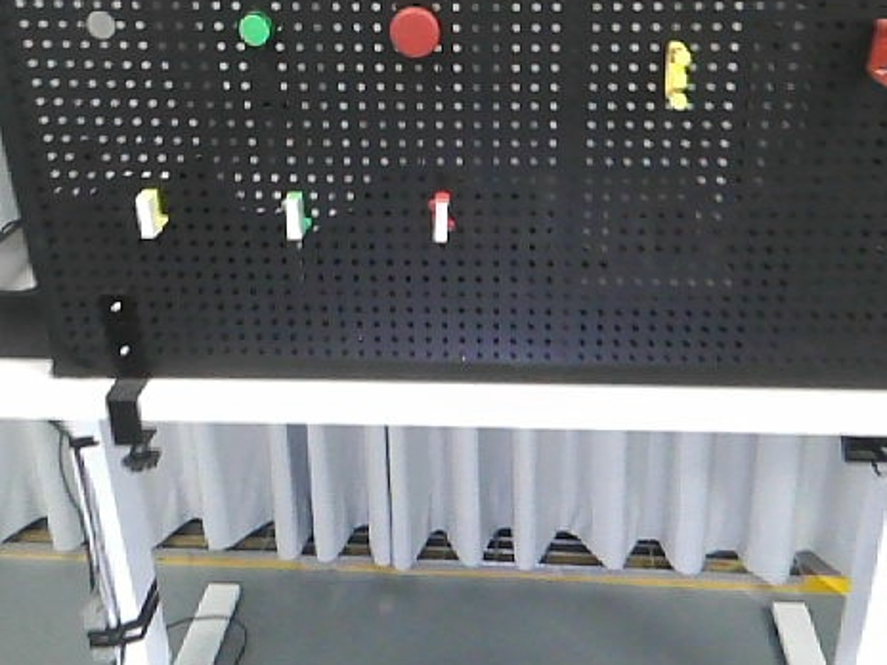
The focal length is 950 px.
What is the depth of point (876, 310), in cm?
87.3
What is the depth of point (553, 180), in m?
0.825
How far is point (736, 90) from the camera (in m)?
0.789
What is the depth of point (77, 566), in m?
1.941
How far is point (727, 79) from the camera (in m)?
0.786
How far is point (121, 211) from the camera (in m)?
0.860
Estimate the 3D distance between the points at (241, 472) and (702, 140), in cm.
134.1
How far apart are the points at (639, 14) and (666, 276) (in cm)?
23.0
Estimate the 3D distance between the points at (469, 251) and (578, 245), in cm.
9.8
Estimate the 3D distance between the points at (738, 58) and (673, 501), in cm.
120.4
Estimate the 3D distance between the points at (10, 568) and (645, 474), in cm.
131.9
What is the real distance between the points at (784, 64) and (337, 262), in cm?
42.2
